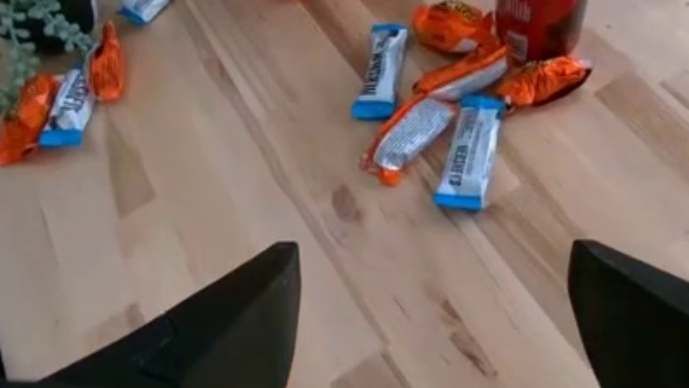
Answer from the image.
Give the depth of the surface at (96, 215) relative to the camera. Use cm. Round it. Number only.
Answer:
44
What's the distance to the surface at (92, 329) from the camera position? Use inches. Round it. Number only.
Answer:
16
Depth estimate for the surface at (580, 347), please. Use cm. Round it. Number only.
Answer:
32
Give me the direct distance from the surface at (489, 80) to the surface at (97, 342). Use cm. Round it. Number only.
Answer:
33
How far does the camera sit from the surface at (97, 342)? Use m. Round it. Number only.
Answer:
0.39
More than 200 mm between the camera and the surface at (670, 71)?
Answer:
Yes
